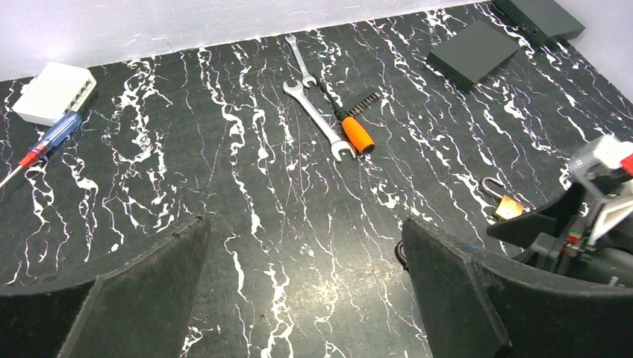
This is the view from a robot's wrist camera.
Q1. Which way to the padlock at (508, 209) from the tool tip, left or right?
A1. Right.

Q2. What forward advance puts the fingertips level with the padlock at (508, 209)?
A2. ~0.179 m.

